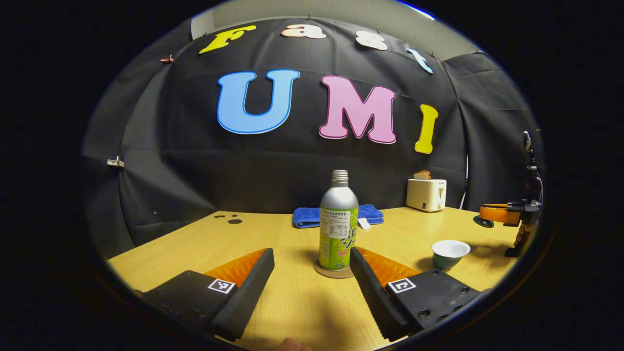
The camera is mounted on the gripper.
### What's the extra depth of pixel (209, 117) beyond the round brown coaster located at (334, 274)?
[1] 4.8in [2] 9.7in
2

### So how far away from us is pixel (328, 239) in this picture?
[1] 18.5in [2] 9.4in
2

### Is it the case that pixel (428, 240) lies farther from the camera than pixel (198, 167)?
[1] No [2] Yes
1

